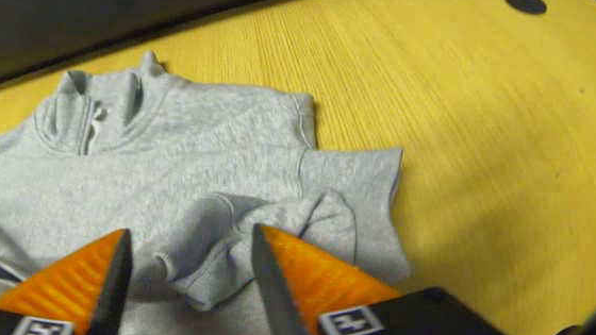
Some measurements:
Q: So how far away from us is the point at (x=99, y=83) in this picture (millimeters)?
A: The distance from the camera to the point at (x=99, y=83) is 299 mm.
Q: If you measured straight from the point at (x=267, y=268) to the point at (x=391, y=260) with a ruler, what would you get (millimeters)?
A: The distance separating the point at (x=267, y=268) and the point at (x=391, y=260) is roughly 63 mm.
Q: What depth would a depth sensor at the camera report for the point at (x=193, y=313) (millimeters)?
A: Judging by eye, the point at (x=193, y=313) is 151 mm from the camera.
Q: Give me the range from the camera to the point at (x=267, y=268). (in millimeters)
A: From the lens, the point at (x=267, y=268) is about 126 mm away.
